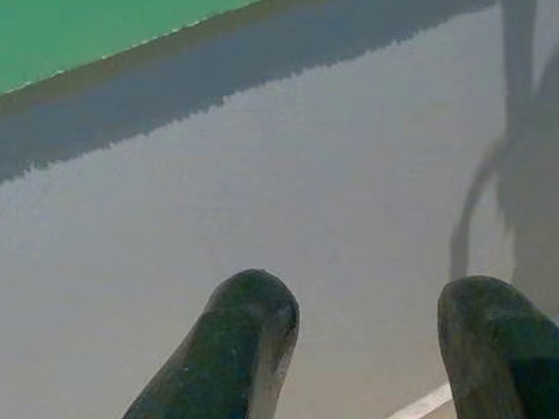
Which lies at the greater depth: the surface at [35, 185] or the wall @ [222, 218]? The wall @ [222, 218].
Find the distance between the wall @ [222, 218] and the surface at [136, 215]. It's about 4.8 cm.
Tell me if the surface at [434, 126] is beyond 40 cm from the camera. No.
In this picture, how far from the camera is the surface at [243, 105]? The depth is 26.1 cm.
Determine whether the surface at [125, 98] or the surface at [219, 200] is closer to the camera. Going with the surface at [125, 98].
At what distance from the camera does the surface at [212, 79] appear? The depth is 24.5 cm.
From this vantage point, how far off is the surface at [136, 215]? Depth: 27.2 cm.
